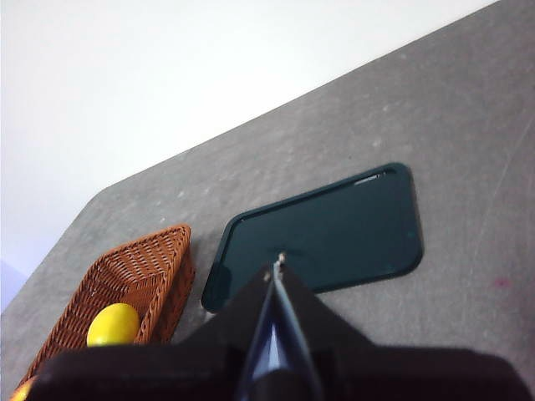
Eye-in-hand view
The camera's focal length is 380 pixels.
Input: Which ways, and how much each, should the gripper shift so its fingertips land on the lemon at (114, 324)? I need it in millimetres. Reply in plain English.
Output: Should be 187 millimeters to the left, 224 millimeters down and 256 millimeters forward.
